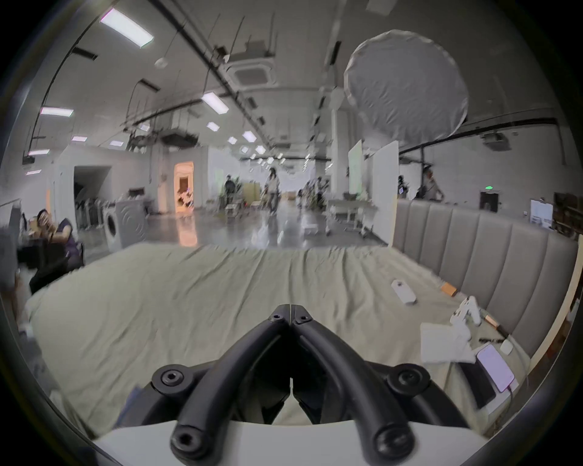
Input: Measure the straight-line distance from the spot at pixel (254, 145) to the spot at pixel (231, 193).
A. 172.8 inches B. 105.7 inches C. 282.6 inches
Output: B
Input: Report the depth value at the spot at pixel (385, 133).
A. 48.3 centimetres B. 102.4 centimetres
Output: B
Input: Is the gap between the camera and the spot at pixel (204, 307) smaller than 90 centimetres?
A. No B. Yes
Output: B
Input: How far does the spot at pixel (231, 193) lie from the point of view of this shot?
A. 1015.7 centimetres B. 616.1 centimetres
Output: B
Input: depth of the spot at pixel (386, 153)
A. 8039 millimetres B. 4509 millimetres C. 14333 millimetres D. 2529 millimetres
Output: D
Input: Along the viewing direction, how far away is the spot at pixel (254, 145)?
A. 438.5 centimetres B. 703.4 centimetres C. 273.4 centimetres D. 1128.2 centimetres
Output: B
